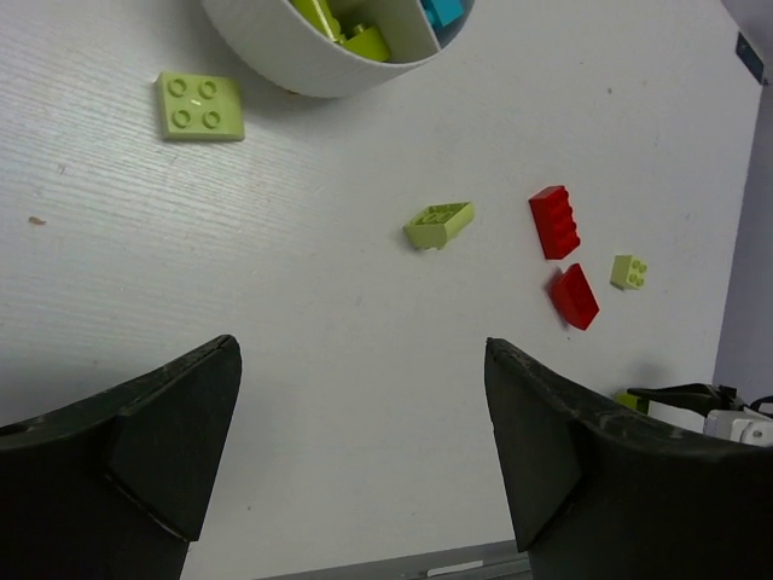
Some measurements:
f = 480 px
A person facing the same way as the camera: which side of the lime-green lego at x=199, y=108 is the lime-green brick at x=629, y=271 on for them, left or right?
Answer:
Right.
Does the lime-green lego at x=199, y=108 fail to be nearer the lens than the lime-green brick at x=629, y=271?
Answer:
No.
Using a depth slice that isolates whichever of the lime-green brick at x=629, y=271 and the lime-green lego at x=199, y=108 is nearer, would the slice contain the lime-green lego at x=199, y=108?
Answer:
Yes.
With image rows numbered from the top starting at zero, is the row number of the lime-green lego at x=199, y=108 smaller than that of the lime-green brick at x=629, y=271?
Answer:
Yes.
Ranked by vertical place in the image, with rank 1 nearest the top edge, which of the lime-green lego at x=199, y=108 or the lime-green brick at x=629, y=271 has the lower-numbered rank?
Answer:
The lime-green lego.
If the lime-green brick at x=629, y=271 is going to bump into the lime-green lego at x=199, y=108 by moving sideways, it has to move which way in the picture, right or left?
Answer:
Left.
